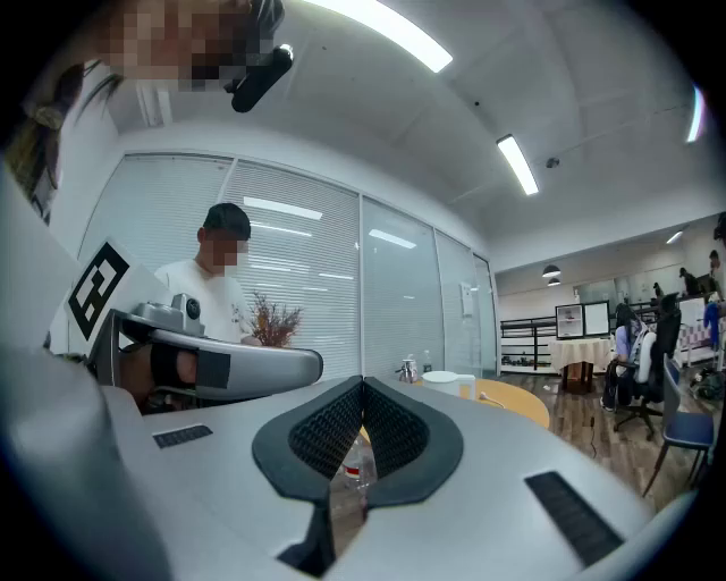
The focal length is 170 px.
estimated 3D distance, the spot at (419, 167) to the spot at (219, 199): 2.51 m
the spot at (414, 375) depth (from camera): 1.15 m
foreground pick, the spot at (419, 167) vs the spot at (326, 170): the spot at (326, 170)
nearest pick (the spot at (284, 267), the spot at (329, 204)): the spot at (284, 267)
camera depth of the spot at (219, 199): 0.83 m
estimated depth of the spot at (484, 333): 2.48 m
